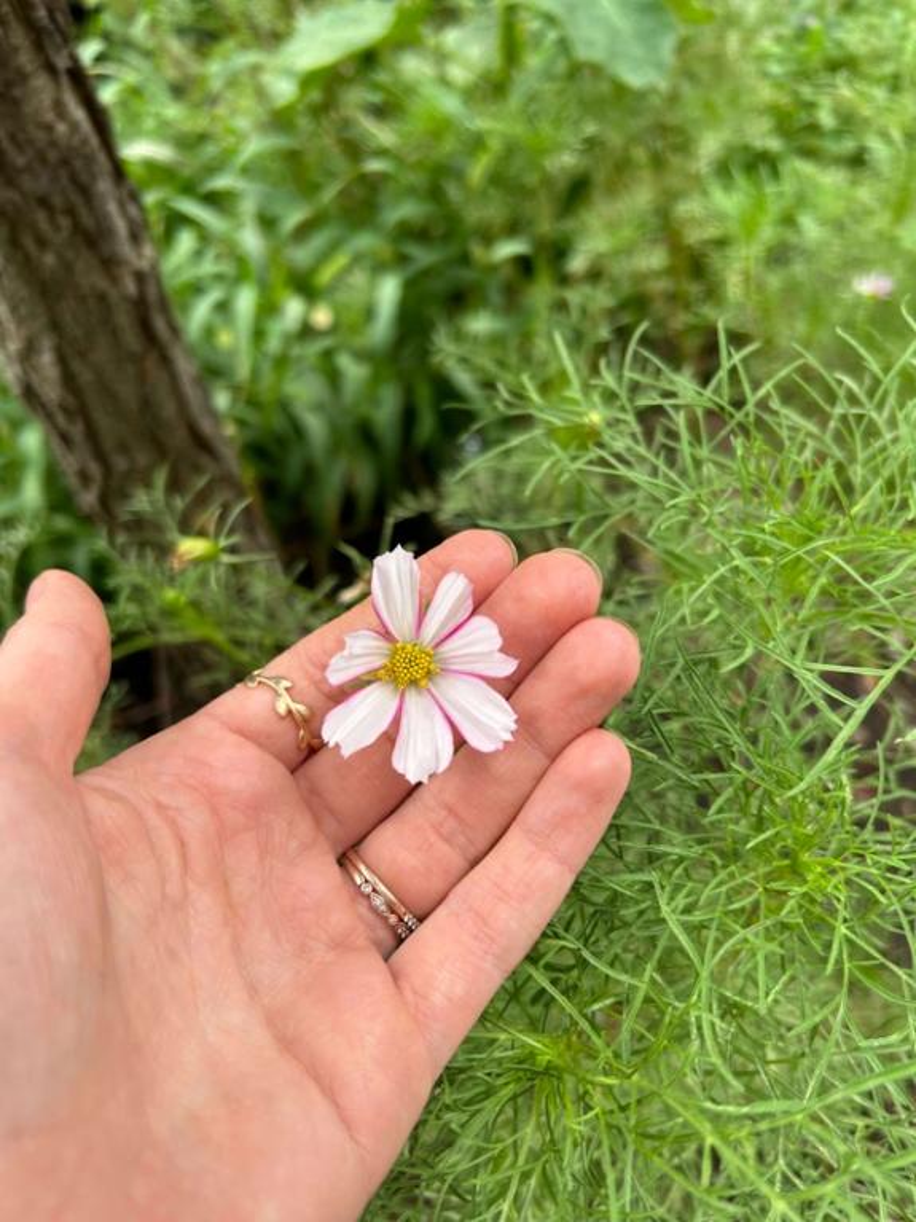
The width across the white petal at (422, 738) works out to 0.9 cm.
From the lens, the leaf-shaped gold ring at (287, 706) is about 28.4 cm away.
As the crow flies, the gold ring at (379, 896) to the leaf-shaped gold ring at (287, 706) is 3.7 cm.
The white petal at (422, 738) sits 27.7 cm from the camera.
